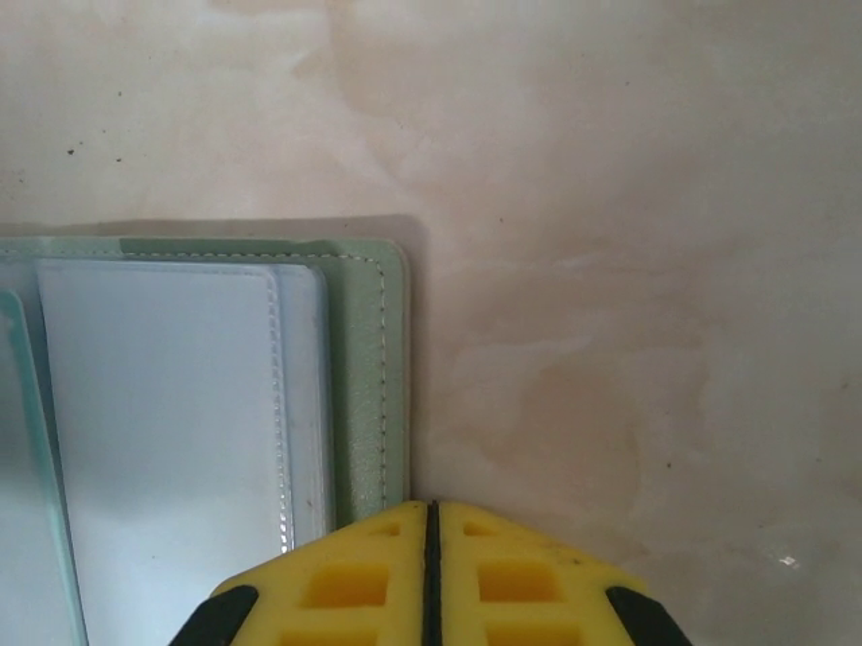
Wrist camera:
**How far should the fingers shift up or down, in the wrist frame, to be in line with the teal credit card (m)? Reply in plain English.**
In the gripper's frame, the teal credit card sits relative to its pointing line, up or down, at 0.036 metres down.

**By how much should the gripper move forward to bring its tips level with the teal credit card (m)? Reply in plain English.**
Projected onto the approach axis, the distance from the fingertips to the teal credit card comes to 0.012 metres.

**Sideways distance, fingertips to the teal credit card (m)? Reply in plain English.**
The side offset from the fingertips to the teal credit card works out to 0.090 metres to the left.

